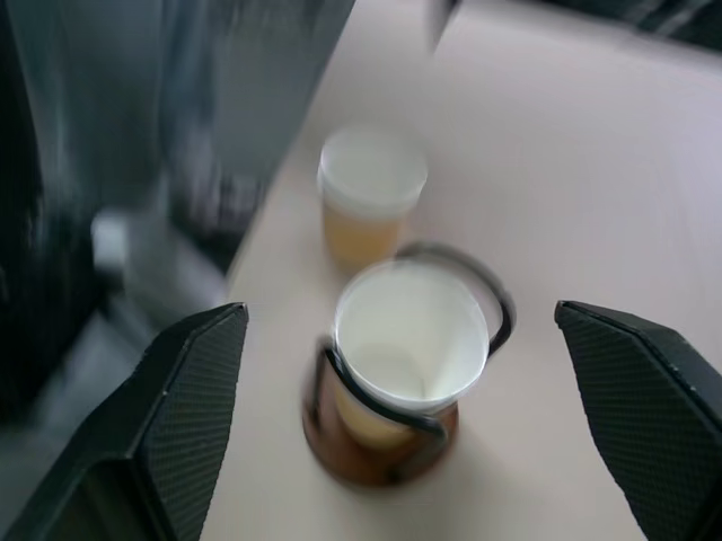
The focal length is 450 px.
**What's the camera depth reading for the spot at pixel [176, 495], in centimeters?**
6.5 centimetres

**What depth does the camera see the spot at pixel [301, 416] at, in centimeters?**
27.8 centimetres

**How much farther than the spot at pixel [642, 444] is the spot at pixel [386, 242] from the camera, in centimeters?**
25.8 centimetres

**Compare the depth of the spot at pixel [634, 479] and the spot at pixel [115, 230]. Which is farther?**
the spot at pixel [115, 230]

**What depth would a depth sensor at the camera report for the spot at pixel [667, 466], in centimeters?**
6.7 centimetres

